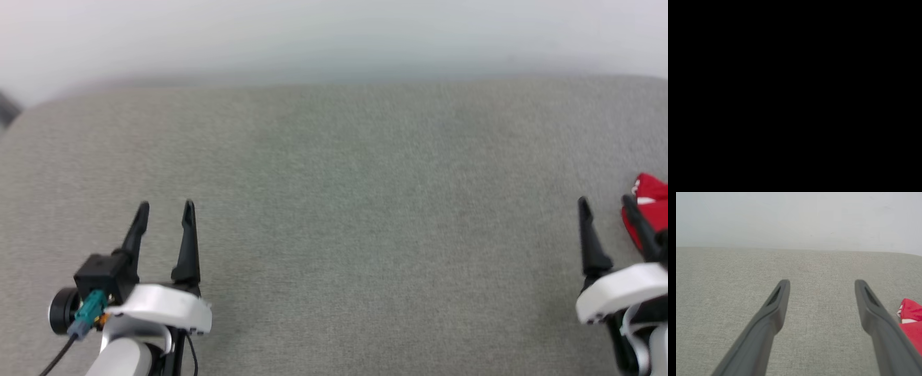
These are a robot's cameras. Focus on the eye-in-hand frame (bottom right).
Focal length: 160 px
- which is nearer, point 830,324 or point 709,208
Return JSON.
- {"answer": "point 830,324"}
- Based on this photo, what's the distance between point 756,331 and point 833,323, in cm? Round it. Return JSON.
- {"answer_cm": 17}
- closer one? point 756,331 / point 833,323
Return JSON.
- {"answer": "point 756,331"}
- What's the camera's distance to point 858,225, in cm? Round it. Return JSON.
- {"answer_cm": 50}
